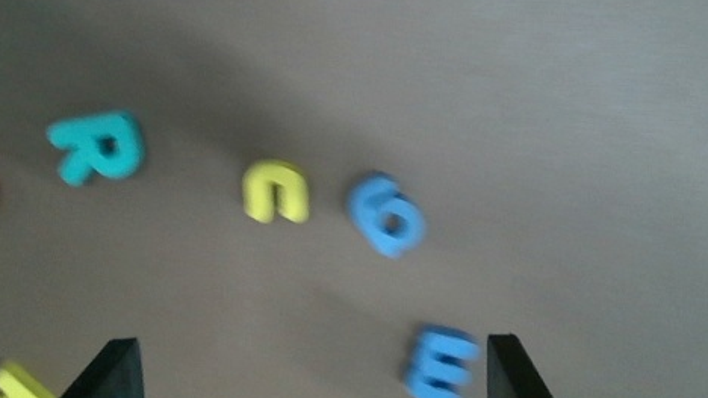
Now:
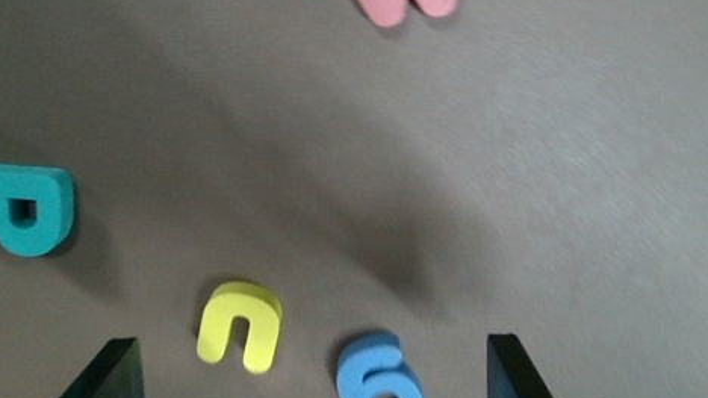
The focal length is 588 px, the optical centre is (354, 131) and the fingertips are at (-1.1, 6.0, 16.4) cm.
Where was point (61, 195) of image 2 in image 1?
[130, 130]
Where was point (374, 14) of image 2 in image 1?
out of view
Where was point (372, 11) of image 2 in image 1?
out of view
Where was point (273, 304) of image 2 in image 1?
[296, 171]
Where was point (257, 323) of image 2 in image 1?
[287, 185]
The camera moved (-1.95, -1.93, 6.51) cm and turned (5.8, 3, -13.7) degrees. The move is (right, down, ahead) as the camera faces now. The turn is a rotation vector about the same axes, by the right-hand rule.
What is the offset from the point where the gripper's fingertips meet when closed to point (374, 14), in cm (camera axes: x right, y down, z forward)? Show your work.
Match in image 1: out of view, so can't triangulate
Depth ≈ 15.7 cm
Right of the camera = (x - centre x) · depth / focal length = (374 - 354) · 15.7 / 588 = 0.5 cm
Down from the camera = (y - centre y) · depth / focal length = (14 - 131) · 15.7 / 588 = -3.1 cm
Offset = (right, down, depth) - fingertips = (0.5, -3.1, 15.7) - (-1.1, 6.0, 16.4) = (1.6, -9.1, -0.7) cm
Between the fingers? no
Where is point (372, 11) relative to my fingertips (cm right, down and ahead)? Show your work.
Match in image 1: out of view, so can't triangulate
Depth ≈ 15.7 cm
Right of the camera = (x - centre x) · depth / focal length = (372 - 354) · 15.7 / 588 = 0.5 cm
Down from the camera = (y - centre y) · depth / focal length = (11 - 131) · 15.7 / 588 = -3.2 cm
Offset = (right, down, depth) - fingertips = (0.5, -3.2, 15.7) - (-1.1, 6.0, 16.4) = (1.6, -9.2, -0.7) cm
Between the fingers? no
